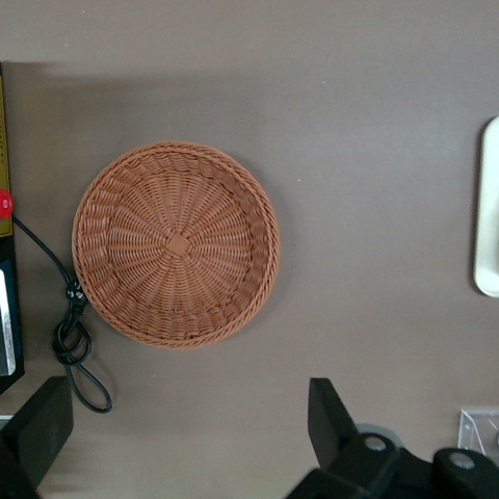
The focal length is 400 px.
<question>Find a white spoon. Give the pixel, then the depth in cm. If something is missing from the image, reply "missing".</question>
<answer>missing</answer>
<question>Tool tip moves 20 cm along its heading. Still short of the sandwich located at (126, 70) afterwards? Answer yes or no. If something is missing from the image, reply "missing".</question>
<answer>missing</answer>
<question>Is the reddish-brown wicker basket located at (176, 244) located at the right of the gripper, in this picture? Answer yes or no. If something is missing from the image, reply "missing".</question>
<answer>No.</answer>
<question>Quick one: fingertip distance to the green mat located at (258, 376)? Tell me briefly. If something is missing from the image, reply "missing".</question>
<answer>missing</answer>
